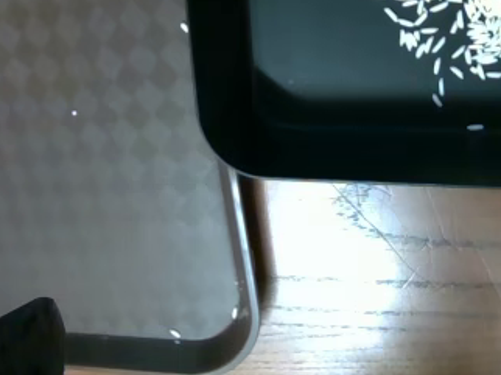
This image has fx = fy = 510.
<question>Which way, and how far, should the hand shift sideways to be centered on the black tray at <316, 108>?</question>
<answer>0.5 cm right</answer>
